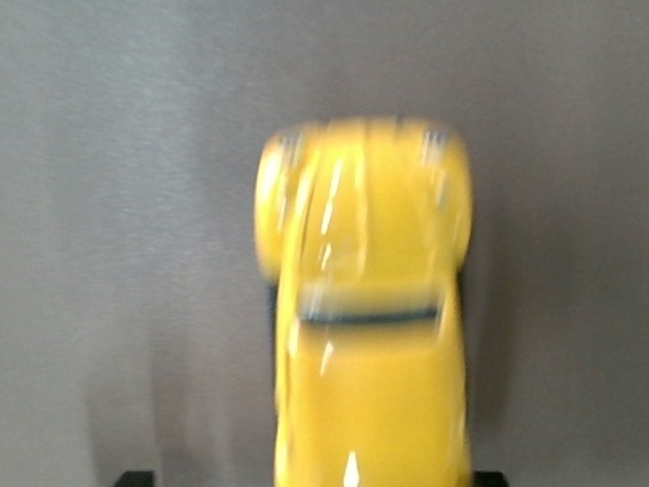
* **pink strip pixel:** no pink strip in this image
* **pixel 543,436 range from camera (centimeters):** 15.6
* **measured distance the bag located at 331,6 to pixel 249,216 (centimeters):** bag not visible
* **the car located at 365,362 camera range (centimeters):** 11.8
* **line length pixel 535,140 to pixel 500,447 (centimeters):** 7.8
